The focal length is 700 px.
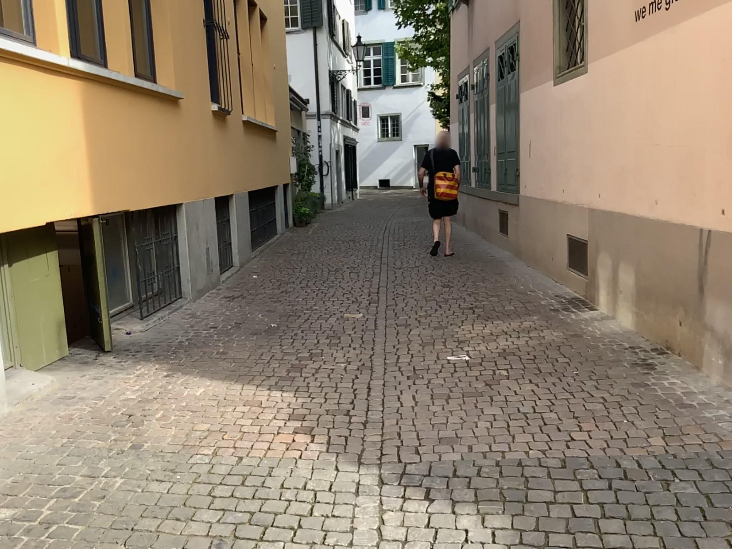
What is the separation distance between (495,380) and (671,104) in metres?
2.21

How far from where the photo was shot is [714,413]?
3813mm

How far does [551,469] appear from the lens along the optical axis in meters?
3.29

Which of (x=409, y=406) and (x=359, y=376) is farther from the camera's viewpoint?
(x=359, y=376)

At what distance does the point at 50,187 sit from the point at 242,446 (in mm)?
2186

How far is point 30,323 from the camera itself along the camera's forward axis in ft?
14.2

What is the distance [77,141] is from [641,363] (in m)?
4.09

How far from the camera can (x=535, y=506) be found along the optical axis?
2958 mm

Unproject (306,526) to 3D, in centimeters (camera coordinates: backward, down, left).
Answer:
(-285, 102, 24)

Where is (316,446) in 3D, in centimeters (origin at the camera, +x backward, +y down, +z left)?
(-366, 90, 26)

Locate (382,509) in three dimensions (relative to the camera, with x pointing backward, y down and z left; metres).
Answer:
(-2.99, 1.00, -0.07)

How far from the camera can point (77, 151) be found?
469 centimetres

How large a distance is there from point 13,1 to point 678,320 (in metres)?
4.56

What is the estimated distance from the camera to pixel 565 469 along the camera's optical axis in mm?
3280

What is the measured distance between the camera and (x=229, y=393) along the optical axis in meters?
4.48

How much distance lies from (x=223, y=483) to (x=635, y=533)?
69.2 inches

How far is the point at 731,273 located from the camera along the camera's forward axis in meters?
4.00

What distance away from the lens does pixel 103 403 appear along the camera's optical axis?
4184 millimetres

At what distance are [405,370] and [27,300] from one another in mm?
2495
